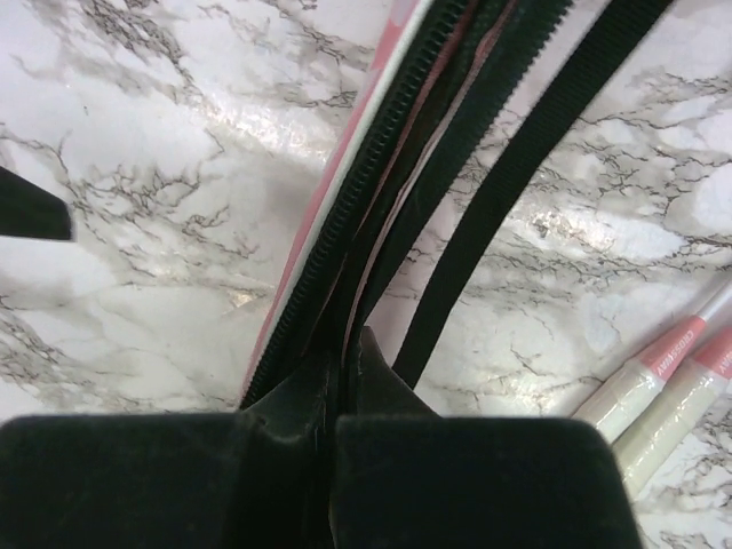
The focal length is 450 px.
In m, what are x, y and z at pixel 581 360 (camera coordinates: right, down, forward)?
(0.138, 0.055, 0.290)

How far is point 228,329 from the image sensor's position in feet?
0.989

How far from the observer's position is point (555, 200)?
277 millimetres

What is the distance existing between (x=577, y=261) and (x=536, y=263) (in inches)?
0.98

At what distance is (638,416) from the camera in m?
0.282

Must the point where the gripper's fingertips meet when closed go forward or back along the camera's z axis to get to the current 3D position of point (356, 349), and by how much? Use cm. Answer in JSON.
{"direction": "back", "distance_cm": 3.2}

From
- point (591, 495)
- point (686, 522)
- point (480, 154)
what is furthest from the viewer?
point (686, 522)

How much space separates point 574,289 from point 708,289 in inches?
3.27

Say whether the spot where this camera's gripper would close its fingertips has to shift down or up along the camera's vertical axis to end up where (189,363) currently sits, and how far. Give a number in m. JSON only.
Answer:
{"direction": "down", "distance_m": 0.040}

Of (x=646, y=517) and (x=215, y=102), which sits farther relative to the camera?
(x=646, y=517)

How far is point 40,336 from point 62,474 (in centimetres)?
34.9

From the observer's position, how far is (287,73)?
275 mm

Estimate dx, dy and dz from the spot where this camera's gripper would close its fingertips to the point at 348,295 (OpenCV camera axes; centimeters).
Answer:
(0.1, -1.5, -4.1)

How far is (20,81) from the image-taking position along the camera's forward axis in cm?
28.6

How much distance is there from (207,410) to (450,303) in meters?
0.182

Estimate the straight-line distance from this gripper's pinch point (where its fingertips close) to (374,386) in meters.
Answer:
0.056

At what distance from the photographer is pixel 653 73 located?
263 millimetres

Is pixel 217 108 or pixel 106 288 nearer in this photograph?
pixel 217 108

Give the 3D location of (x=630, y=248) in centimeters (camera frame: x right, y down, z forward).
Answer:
(16.3, -1.7, 27.8)

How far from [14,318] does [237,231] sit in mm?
173

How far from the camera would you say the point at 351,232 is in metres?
0.099

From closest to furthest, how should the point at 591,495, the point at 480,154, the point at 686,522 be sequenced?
the point at 591,495 → the point at 480,154 → the point at 686,522

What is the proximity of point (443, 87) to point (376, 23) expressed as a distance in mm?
216

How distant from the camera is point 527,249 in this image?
28.2 cm

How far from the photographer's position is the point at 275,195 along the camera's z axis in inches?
11.28

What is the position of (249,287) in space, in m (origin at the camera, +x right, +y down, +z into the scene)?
(-0.079, 0.007, 0.296)

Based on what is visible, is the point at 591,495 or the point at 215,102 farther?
the point at 215,102
